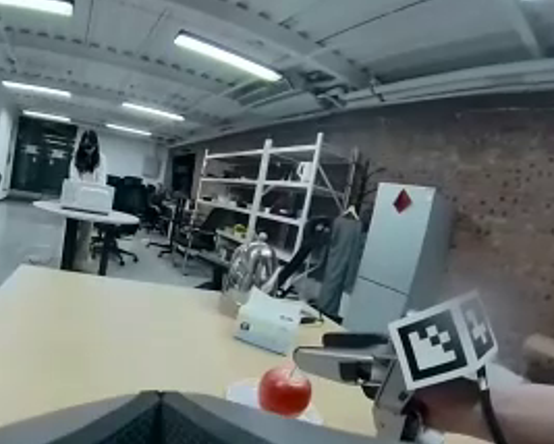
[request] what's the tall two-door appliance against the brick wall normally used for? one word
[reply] Refrigeration
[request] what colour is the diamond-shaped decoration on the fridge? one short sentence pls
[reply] The diamond decoration is red.
[request] From the camera, how far is the spot at pixel (142, 262)? Answer in m.
[reply] 3.93
[request] Estimate, in the real 3D scene, the distance from the spot at pixel (258, 380) to the apple at (285, 389). Answer in m.
[reply] 0.13
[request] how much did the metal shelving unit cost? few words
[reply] Can't tell from the photo.
